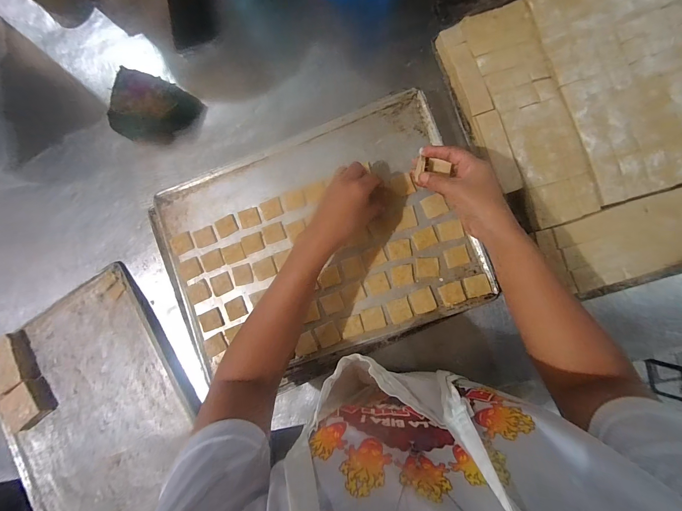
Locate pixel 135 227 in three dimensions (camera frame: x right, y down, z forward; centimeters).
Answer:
(-36.6, -5.0, 55.2)

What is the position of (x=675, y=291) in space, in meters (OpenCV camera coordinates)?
(0.470, 0.051, 0.426)

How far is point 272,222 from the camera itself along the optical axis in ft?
1.58

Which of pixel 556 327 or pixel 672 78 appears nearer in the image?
pixel 556 327

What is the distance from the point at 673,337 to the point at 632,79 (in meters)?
0.37

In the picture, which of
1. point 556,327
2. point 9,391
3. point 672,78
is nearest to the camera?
point 556,327

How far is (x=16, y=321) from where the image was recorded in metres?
0.54

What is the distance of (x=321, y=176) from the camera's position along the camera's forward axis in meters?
0.47

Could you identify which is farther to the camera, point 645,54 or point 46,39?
point 46,39

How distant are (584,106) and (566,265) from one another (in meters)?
0.23

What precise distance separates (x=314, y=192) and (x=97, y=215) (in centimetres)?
41.0

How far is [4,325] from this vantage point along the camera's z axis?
1.778 feet

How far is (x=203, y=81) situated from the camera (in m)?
0.53

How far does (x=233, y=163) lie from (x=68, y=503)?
60.3 cm

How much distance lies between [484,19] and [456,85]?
101 millimetres

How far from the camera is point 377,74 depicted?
50.6cm

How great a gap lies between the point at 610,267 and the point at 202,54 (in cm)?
72.4

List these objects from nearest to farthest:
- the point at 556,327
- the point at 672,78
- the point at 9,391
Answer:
the point at 556,327
the point at 672,78
the point at 9,391

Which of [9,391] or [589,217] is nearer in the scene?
[589,217]

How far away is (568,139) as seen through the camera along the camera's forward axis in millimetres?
432

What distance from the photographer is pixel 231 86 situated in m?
0.53

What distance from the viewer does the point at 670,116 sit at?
1.331 ft

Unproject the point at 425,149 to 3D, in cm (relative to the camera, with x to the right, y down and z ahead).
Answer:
(11.2, -14.2, 40.6)
